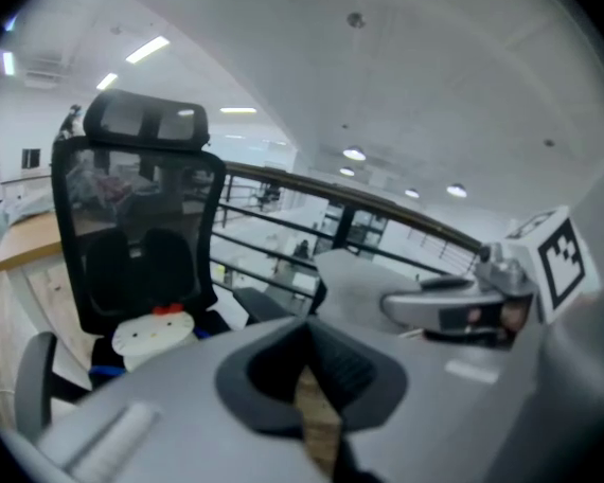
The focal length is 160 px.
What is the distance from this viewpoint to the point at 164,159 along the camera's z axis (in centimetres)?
33.6

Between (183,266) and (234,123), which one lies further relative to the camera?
(234,123)

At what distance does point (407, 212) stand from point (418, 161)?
15.795ft

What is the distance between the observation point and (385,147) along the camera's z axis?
3797 mm

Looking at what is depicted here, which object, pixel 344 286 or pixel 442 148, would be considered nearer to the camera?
pixel 344 286

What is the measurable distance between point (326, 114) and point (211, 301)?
4.502 meters

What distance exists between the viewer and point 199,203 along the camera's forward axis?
1.444 ft

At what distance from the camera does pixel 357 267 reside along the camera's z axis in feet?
0.525

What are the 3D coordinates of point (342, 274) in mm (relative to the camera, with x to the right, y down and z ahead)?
(43, 35, 163)

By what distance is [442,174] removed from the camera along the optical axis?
12.070 ft

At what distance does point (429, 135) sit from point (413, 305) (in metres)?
4.703

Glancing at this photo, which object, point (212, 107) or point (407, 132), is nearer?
point (407, 132)

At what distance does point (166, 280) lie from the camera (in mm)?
388

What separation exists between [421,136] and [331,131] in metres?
2.386

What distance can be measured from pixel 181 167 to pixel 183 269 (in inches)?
12.08

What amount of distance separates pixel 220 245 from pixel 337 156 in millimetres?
4775

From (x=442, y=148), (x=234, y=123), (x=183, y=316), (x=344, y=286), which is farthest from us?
(x=234, y=123)

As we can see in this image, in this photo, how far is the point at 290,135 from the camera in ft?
11.066

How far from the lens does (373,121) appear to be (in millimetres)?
3092

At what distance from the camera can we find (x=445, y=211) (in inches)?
178.56

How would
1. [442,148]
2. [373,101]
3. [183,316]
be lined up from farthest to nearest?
[442,148] > [373,101] > [183,316]

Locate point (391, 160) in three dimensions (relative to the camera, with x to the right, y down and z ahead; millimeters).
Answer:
(2740, -2487, 4153)

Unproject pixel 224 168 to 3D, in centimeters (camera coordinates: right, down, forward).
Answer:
(-25.8, -24.0, 46.8)
